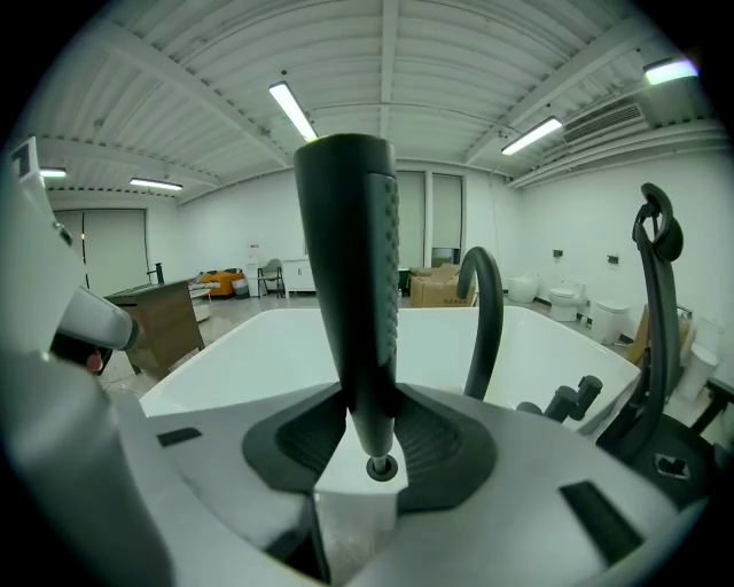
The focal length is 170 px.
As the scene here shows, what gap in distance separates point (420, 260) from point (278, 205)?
330.3cm

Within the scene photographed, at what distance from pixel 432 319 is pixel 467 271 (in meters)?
0.60

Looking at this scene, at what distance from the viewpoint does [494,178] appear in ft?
9.60

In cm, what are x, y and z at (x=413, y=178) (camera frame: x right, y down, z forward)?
(93.9, -251.9, 317.8)

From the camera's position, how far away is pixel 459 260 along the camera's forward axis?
3572mm

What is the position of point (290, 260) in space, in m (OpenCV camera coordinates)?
(-1.481, -0.688, 3.068)

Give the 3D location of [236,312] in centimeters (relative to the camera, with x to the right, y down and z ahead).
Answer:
(-218.3, 25.2, 244.5)

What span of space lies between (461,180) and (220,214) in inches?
224.68

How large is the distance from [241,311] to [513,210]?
5.89 metres

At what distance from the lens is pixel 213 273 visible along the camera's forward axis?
3.43 metres

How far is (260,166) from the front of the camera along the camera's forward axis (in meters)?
2.88

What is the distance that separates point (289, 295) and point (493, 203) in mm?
4842

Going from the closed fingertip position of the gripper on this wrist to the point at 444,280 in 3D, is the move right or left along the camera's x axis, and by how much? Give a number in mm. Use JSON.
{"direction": "right", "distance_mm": 1001}

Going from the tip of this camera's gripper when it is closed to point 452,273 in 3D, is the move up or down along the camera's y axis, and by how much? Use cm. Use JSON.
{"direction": "up", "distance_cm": 37.6}

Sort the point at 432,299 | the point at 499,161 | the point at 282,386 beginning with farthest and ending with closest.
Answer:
the point at 499,161, the point at 432,299, the point at 282,386

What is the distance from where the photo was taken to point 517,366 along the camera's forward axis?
2.287ft

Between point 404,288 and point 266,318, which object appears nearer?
point 266,318

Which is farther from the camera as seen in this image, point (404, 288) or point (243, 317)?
point (404, 288)

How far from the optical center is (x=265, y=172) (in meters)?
2.91

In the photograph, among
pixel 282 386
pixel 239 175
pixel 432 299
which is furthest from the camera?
pixel 239 175

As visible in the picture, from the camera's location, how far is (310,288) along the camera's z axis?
3.20 m

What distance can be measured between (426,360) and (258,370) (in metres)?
0.79

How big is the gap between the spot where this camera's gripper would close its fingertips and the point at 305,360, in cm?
86.3

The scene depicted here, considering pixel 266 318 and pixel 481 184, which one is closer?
pixel 266 318

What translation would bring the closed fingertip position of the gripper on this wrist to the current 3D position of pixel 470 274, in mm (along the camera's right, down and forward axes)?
(177, -91, 158)

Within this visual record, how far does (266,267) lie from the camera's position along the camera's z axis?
3405 millimetres

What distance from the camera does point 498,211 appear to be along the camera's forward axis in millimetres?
3089
